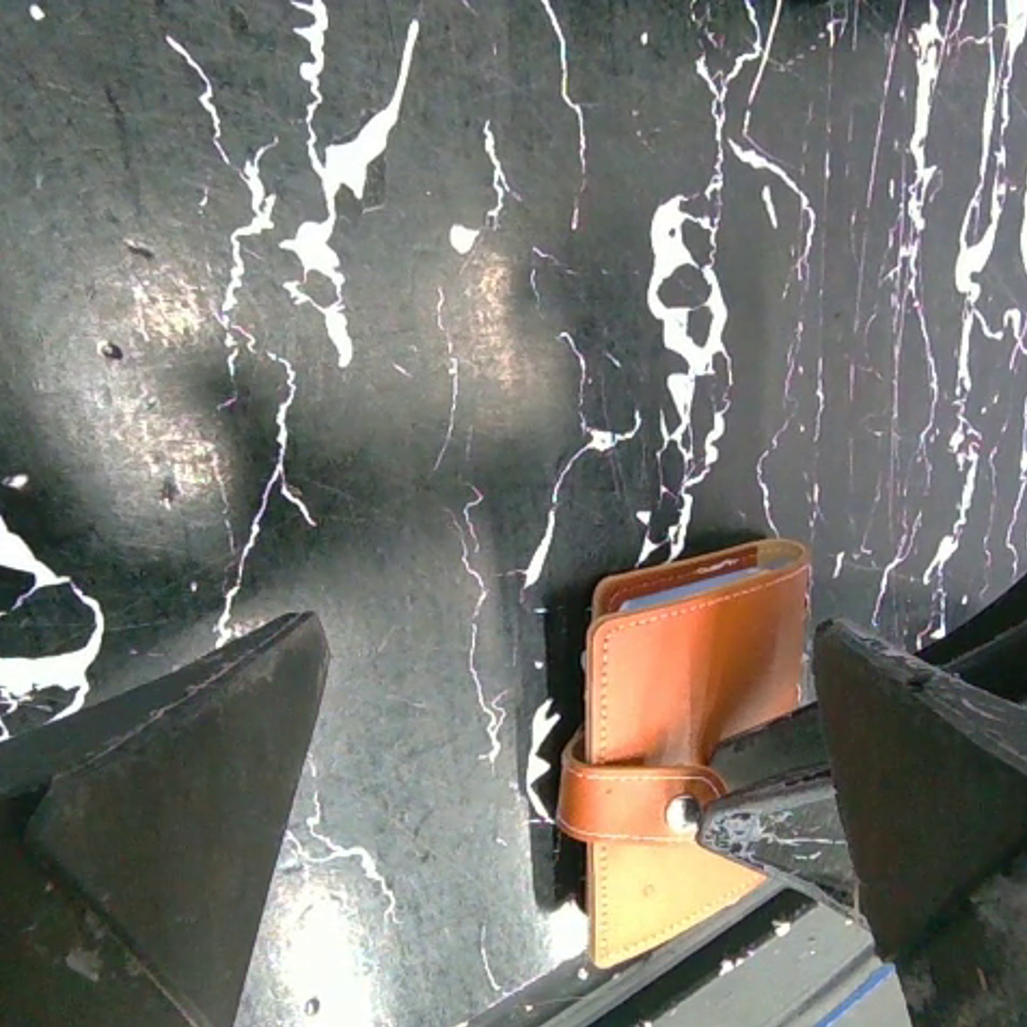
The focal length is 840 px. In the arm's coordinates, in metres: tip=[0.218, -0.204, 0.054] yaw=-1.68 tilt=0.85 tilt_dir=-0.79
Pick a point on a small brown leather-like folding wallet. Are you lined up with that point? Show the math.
Small brown leather-like folding wallet: pixel (695, 641)
Spot straight below the gripper: (440, 571)
Gap right in the image: about 0.061 m
Gap up in the image: about -0.024 m
Image right, in the arm's axes = (cos(yaw), sin(yaw)) = (cos(-1.68), sin(-1.68)) = (-0.109, -0.994)
Image up, in the arm's axes = (-sin(yaw), cos(yaw)) = (0.994, -0.109)
Move = gap right * image right + gap up * image up = 0.061 * (-0.109, -0.994) + (-0.024) * (0.994, -0.109) = (-0.031, -0.058) m
New position = tip + move = (0.218, -0.204) + (-0.031, -0.058) = (0.187, -0.262) m
Distance to move = sqrt((-0.031)^2 + (-0.058)^2) = 0.066 m
Lined up (within 0.02 m)? 0.066 >= 0.02, so no
